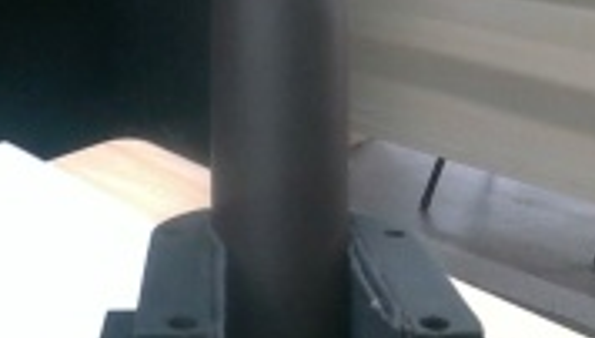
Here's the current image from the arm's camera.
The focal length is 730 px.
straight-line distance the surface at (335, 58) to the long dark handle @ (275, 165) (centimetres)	1.6
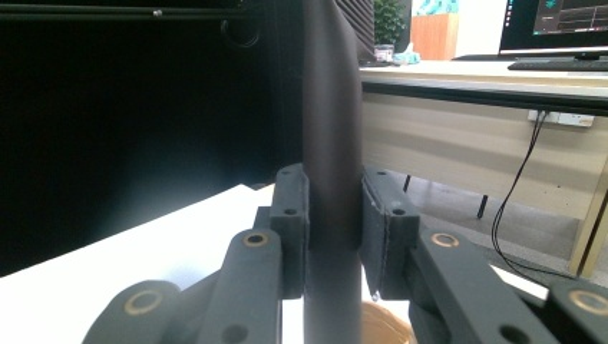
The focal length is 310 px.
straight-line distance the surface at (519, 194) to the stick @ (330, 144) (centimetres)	141.7
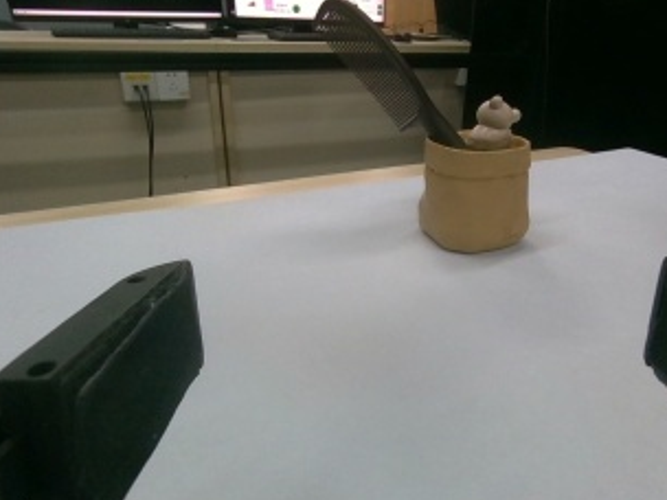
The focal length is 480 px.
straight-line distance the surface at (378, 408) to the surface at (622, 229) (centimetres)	29.8
